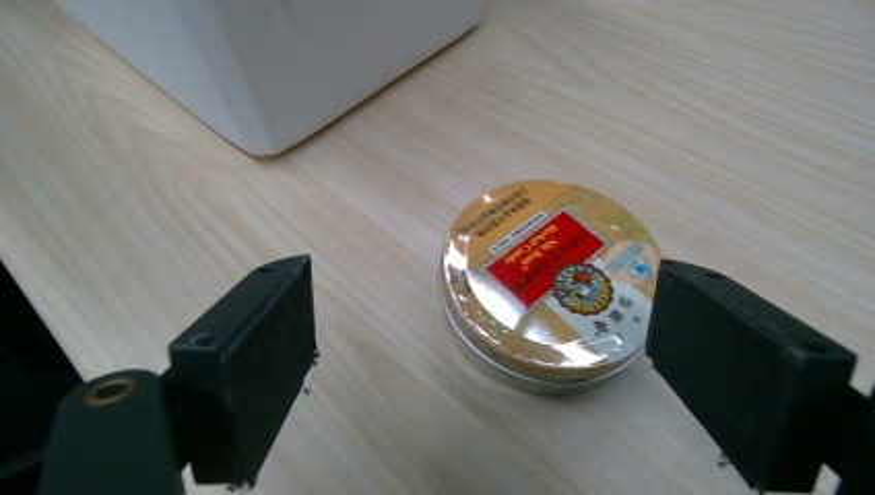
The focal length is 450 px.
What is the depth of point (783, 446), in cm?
6.6
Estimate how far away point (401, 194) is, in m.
0.190
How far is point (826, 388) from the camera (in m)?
0.062
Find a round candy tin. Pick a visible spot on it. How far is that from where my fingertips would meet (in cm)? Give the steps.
Where the fingertips would meet: at (472, 273), depth ≈ 11.2 cm
Round candy tin: at (552, 262), depth ≈ 14.2 cm
Forward = object depth − fingertip depth = 14.2 − 11.2 = 3.0 cm
Right of the fingertips ≈ 2.8 cm
Down from the fingertips ≈ -0.2 cm
Straight-line distance = √(forward² + right² + down²) = √(3.0² + 2.8² + (-0.2)²) = 4.1 cm
